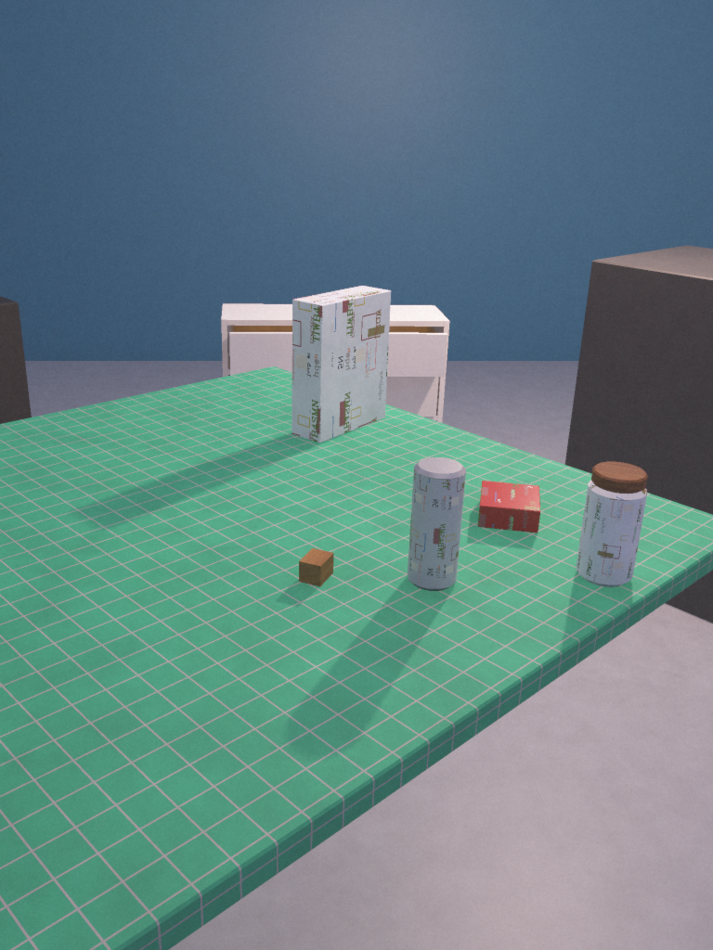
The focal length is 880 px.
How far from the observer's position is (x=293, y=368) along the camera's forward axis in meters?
1.312

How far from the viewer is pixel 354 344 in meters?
1.324

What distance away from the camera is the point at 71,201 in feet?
13.523

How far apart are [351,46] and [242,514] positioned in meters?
3.555

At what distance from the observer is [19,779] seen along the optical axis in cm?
64.7

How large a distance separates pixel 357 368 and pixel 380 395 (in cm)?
8.3

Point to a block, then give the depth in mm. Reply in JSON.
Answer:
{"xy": [316, 567], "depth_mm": 917}

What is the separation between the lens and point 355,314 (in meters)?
1.306

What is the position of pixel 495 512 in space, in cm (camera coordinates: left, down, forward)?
(-16.8, 4.5, 106.0)

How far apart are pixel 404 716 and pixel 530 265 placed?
13.374 feet

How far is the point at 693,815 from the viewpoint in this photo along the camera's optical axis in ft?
5.417

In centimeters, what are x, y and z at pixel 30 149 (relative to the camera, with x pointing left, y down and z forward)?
(149.5, -149.1, 401.6)

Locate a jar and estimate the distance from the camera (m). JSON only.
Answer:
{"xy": [612, 523], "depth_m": 0.910}

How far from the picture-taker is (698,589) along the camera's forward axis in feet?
7.520

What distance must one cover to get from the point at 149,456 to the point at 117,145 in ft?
10.767

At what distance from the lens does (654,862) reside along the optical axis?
1545 mm

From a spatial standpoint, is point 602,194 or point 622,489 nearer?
point 622,489

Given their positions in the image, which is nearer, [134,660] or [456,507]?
[134,660]

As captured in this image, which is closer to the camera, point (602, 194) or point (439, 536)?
point (439, 536)
